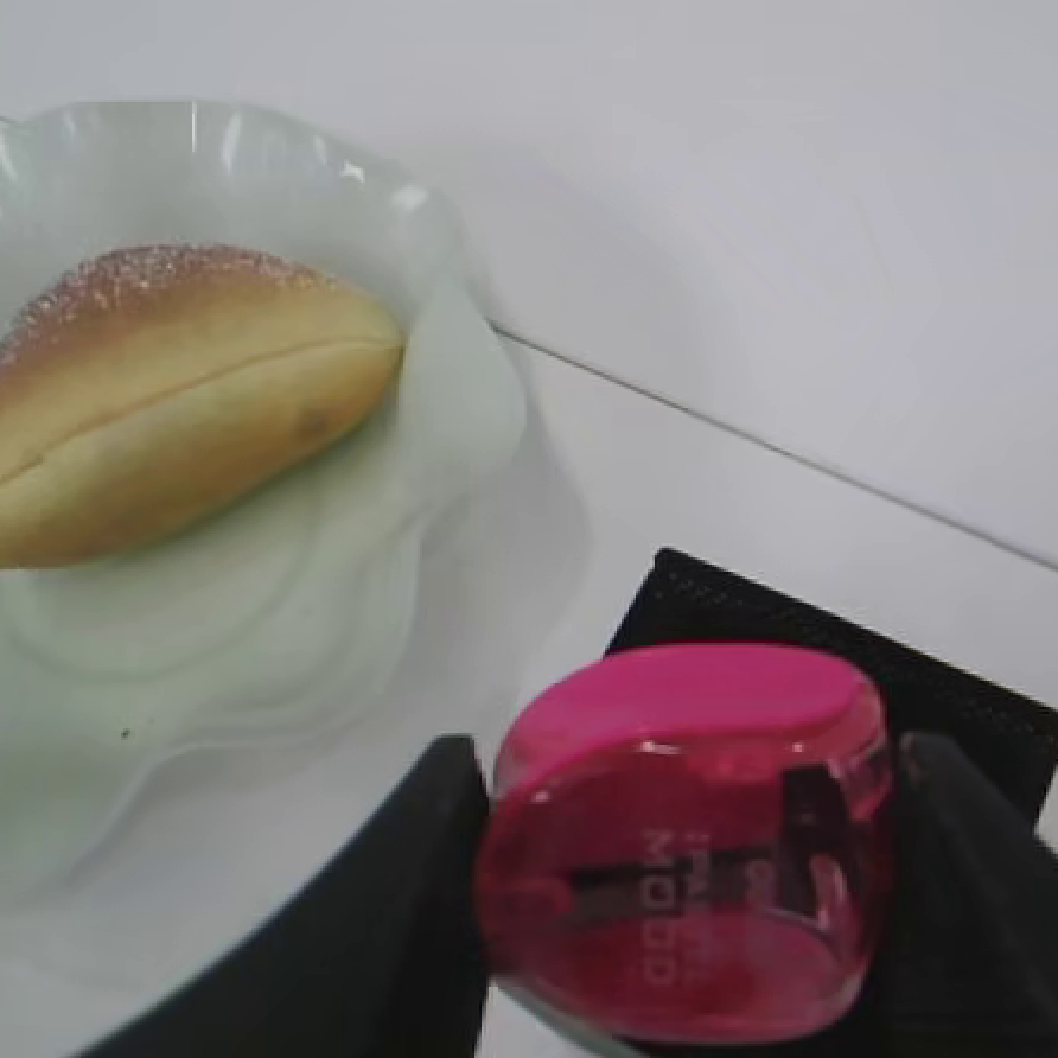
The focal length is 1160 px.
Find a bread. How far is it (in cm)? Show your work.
Location: (169, 392)
Opposite edges: (83, 265), (224, 507)
Apparent size = sqrt((224 - 83)^2 + (507 - 265)^2) = 280 px
Real size: about 6.9 cm
Depth = focal length * real size / apparent size = 1160 * 6.9 / 280 = 28.6 cm
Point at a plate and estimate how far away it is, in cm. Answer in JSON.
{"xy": [416, 240], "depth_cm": 32.8}
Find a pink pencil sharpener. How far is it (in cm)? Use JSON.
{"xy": [691, 852], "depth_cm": 10.7}
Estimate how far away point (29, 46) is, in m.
0.438
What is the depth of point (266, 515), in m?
0.330
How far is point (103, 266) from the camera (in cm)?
29.9
